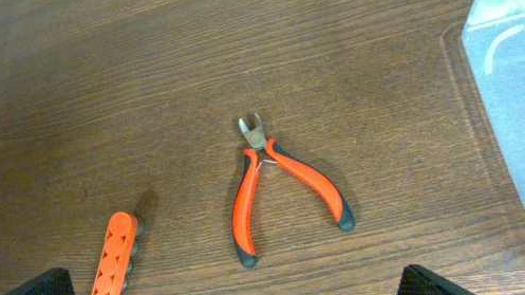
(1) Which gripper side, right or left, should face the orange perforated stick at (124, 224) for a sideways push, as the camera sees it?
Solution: left
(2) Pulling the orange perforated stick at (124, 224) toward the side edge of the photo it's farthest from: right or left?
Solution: right
